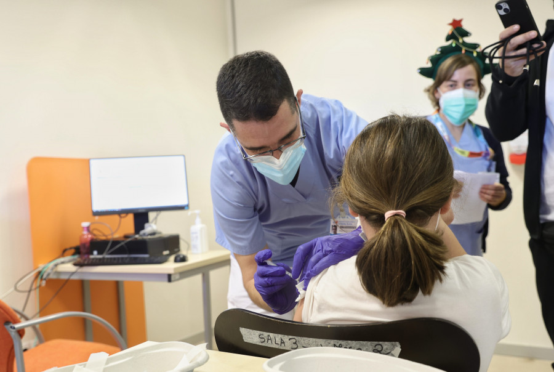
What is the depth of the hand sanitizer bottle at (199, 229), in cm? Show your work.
Edges: (197, 209), (200, 253)
Physical span ~ 25.8 cm
Span in pixels = sqrt((200 - 197)**2 + (253 - 209)**2) = 44 px
Focal length ~ 440 px
Distance = focal length * physical span / span in pixels = 440 * 25.8 / 44 = 258.0 cm
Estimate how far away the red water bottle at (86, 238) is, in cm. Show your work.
Edges: (85, 221), (85, 258)
Physical span ~ 19.5 cm
Span in pixels = 258 - 221 = 37 px
Distance = focal length * physical span / span in pixels = 440 * 19.5 / 37 = 231.9 cm
